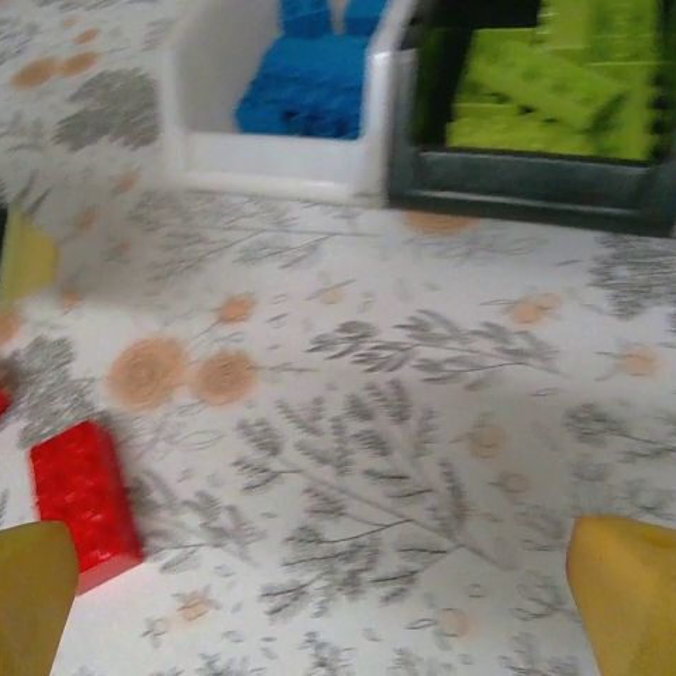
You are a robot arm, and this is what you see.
Query: What left-right shift would put the TCP in line with the white bin at x=218, y=42 (millimetres)?
Result: Left: 52 mm.
Query: how far ahead along the gripper direction is the white bin at x=218, y=42
In millimetres, please.
Result: 273 mm.
Query: Homework: given the wrist camera view, must the robot's hand move up or down to point directly at the white bin at x=218, y=42?
Result: Up.
